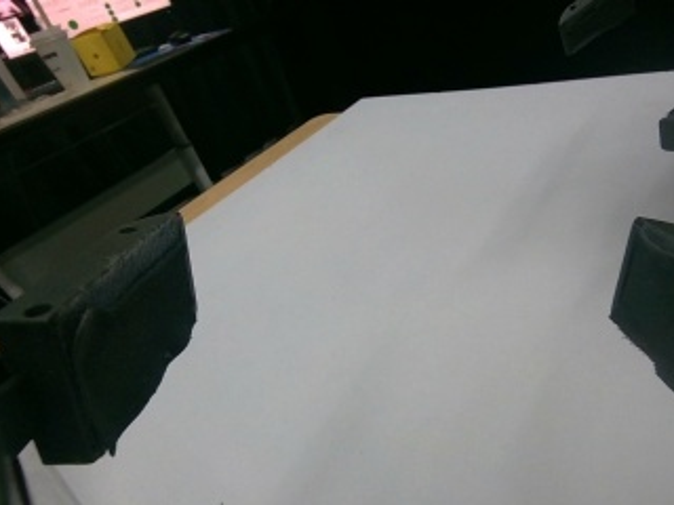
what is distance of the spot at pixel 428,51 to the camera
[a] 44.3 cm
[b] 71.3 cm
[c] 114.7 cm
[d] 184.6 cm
[c] 114.7 cm
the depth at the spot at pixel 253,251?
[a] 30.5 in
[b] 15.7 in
[b] 15.7 in
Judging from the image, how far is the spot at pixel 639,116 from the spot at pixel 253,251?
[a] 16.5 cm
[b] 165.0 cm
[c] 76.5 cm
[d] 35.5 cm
[d] 35.5 cm
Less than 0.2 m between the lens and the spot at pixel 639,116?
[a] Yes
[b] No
[b] No
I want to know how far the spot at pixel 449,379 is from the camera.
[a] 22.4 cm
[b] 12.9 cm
[a] 22.4 cm
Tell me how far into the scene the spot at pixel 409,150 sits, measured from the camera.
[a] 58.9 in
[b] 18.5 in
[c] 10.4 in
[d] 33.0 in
[b] 18.5 in
